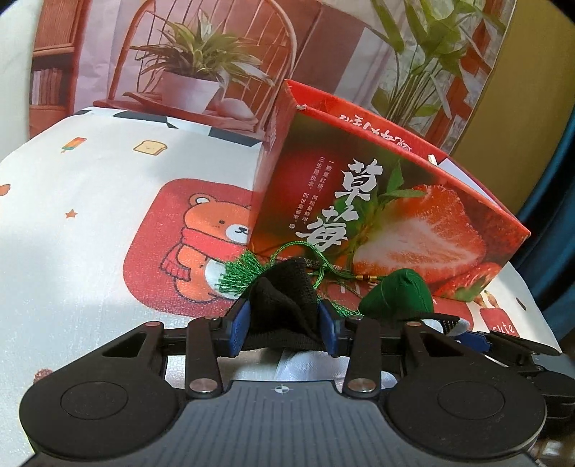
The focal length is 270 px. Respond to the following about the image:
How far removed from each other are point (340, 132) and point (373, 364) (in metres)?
0.141

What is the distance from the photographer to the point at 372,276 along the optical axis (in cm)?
24.6

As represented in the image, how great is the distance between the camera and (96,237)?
0.584 feet

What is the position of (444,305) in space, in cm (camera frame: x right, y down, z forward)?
(18.9, 7.5, 26.8)

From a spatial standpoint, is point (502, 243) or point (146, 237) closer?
point (146, 237)

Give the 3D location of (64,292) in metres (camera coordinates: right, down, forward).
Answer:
(-0.146, 0.034, 0.134)

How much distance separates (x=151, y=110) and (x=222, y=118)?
0.592 feet

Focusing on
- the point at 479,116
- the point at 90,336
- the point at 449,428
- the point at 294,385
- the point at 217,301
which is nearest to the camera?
the point at 449,428

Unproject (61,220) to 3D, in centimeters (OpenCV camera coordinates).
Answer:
(-19.0, -1.9, 17.3)

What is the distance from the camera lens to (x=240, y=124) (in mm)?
588

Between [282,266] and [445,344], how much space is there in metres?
0.097

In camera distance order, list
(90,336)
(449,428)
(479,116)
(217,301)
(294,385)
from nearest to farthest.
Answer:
1. (449,428)
2. (294,385)
3. (90,336)
4. (217,301)
5. (479,116)

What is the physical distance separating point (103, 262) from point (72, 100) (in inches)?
24.86

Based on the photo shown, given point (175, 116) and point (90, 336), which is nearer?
point (90, 336)

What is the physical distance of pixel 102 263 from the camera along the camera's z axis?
0.164 metres

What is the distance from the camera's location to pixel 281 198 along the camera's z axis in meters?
0.193

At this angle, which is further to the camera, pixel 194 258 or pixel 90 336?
pixel 194 258

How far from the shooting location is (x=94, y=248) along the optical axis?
6.71 inches

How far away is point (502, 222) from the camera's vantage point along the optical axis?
20.4 cm

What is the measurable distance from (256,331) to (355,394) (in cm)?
9.6

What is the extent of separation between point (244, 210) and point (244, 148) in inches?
6.97

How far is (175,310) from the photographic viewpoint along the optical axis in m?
0.163

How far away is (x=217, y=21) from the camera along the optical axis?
1.366 feet
